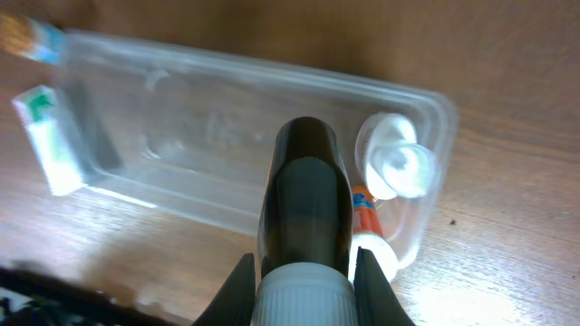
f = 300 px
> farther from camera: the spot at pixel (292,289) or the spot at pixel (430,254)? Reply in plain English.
Probably the spot at pixel (430,254).
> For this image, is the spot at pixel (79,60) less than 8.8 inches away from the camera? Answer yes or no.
No
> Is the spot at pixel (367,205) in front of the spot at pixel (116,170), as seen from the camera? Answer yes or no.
Yes
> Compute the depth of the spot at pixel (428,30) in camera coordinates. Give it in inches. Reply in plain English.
Looks like 10.9 inches.
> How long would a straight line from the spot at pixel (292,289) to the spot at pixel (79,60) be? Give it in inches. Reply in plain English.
Best guess: 16.1 inches.
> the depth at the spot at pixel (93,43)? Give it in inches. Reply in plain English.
Close to 13.5 inches.
